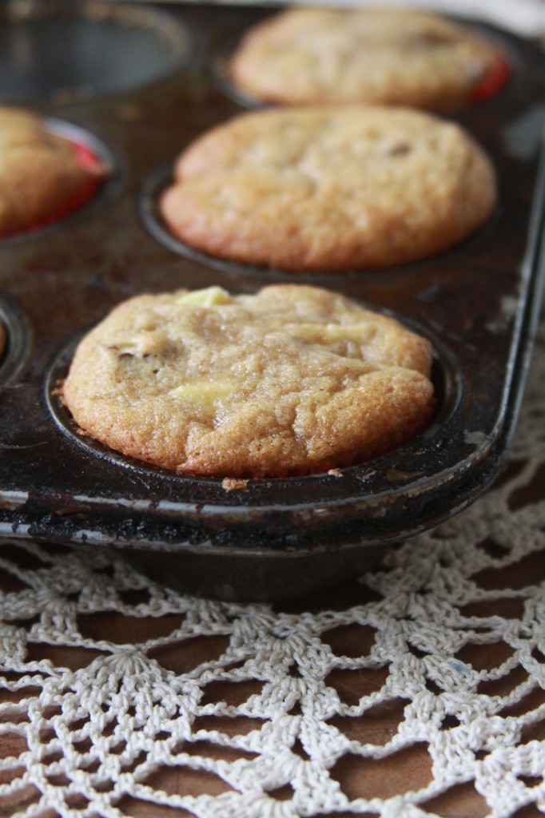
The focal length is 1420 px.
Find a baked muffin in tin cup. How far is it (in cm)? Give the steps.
Location: (249, 382)
Edge pixels: (49, 385), (459, 379)
Span in the image = √((459 − 49)² + (385 − 379)²) = 410 px
Actual span ≈ 7.1 cm
Distance from the camera = focal length × actual span ÷ span in the image = 1420 × 7.1 ÷ 410 = 24.6 cm
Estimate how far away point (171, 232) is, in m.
0.30
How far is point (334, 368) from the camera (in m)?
0.25
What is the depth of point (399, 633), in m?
0.24
